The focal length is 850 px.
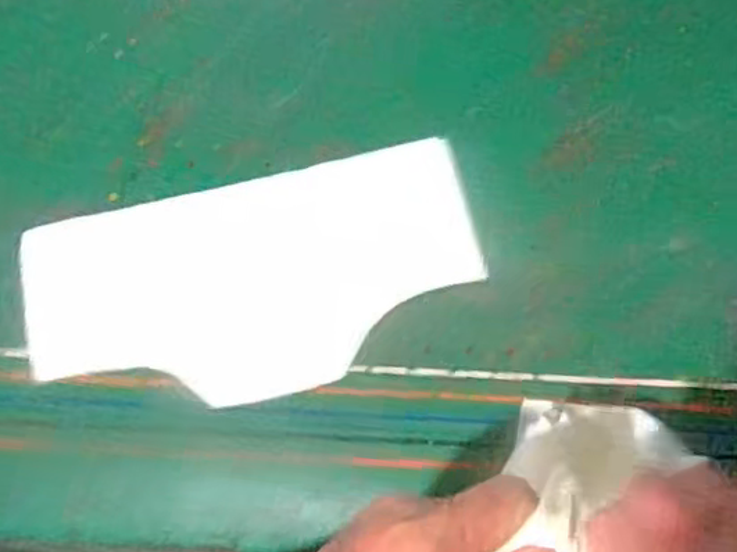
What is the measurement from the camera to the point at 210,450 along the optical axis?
60.3cm

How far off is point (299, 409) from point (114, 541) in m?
0.144

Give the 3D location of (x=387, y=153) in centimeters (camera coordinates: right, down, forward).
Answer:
(1.8, -9.8, 67.0)

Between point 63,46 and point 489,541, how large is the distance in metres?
0.590

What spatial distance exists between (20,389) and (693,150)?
20.63 inches

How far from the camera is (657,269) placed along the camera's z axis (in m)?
0.615

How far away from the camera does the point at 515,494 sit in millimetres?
343

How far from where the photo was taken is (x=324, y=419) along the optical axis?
1.998ft

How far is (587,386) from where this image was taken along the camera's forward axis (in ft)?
1.937

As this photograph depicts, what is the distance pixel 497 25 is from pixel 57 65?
367 mm

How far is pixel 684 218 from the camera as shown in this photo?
2.030 feet

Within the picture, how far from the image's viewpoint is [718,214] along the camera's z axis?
0.618 m

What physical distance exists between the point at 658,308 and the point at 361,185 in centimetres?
24.3

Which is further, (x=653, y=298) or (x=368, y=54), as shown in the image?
(x=368, y=54)

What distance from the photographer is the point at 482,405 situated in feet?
1.961

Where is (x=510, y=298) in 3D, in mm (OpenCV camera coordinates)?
(107, 16, 624)

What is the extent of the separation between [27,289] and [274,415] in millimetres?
203

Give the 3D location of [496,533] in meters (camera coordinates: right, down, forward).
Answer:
(0.051, 0.099, 0.330)

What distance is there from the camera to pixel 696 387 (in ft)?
1.887
